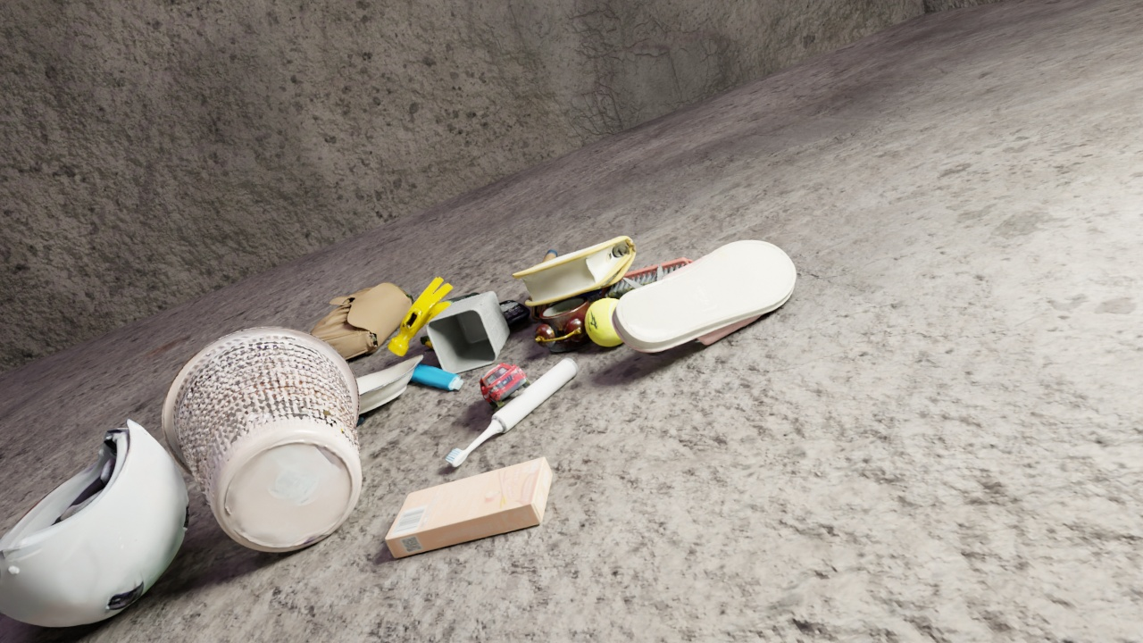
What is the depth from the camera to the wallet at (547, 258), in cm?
135.0
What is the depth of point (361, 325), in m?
1.489
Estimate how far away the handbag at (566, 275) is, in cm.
122.8
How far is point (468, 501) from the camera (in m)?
0.798
